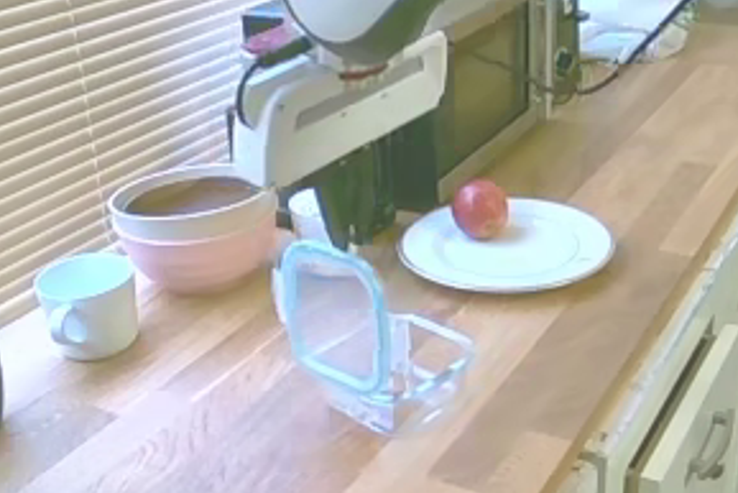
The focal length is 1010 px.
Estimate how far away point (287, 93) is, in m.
0.674
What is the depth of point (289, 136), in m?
0.693
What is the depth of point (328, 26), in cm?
54.7
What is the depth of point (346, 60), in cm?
56.8
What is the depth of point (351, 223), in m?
0.802
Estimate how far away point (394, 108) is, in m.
0.770
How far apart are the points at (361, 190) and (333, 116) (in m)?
0.090
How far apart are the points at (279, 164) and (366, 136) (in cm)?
9.0
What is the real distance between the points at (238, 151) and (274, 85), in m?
0.055
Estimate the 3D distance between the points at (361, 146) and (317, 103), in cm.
7.6
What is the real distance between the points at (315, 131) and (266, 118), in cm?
5.1
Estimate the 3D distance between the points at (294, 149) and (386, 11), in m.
0.192
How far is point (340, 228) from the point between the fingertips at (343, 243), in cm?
2.7
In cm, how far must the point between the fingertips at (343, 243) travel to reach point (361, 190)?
5.5
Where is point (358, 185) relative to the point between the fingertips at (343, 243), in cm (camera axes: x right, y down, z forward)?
1.3, -4.5, -3.8
